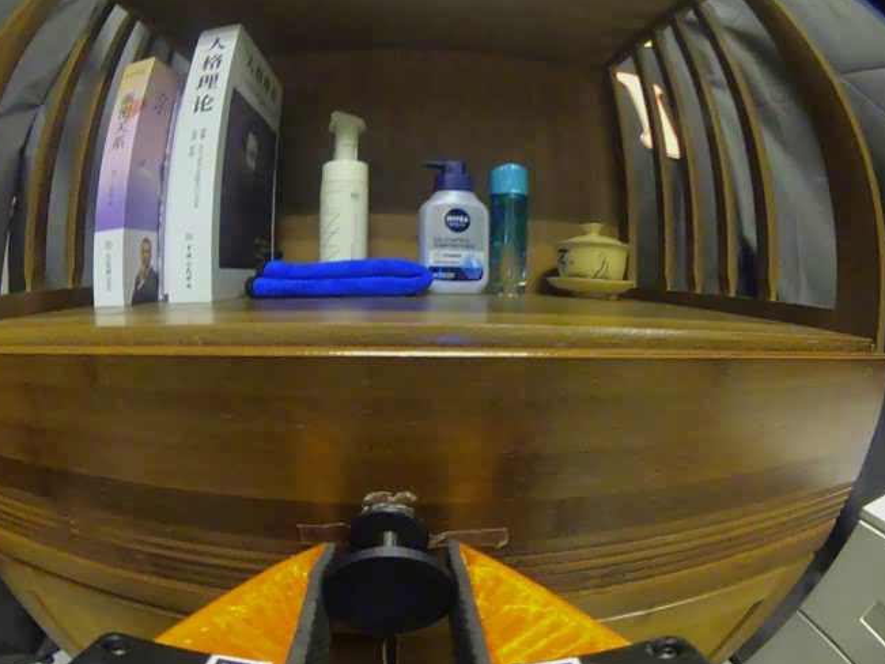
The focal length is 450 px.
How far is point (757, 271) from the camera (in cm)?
24.8
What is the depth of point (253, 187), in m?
0.338
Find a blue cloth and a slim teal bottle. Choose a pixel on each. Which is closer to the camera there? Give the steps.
Blue cloth: pixel (348, 278), depth ~ 31.9 cm
Slim teal bottle: pixel (506, 176), depth ~ 35.9 cm
Compare the depths: 31.9 < 35.9
Answer: blue cloth
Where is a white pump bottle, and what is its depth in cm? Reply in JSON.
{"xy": [343, 173], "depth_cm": 35.3}
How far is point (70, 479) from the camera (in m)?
0.143
